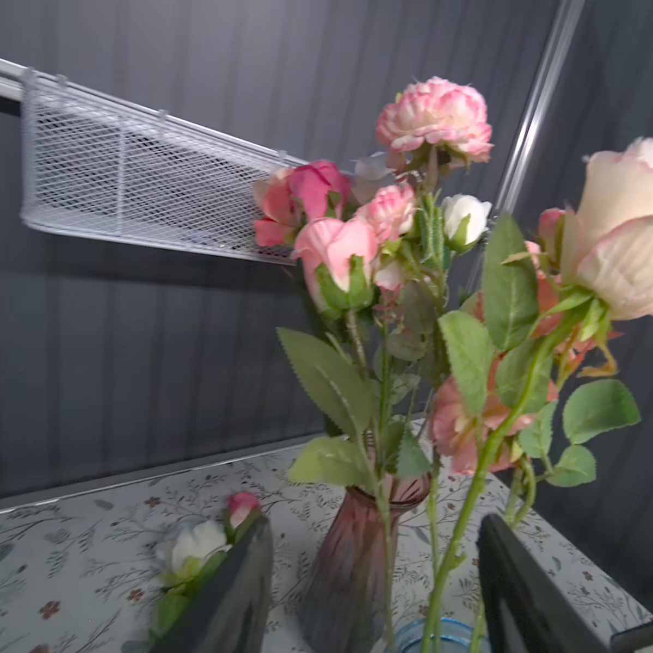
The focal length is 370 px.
### If the long stem at column 489, row 452 and the vase at column 344, row 604 got mixed up and traded places, where would the long stem at column 489, row 452 sit relative to the vase at column 344, row 604 afterward, right or left?
a. left
b. right
a

### If the vase at column 344, row 604 is pushed straight away from the long stem at column 489, row 452, which way does the vase at column 344, row 604 slide in the image, right or left?
a. right
b. left
b

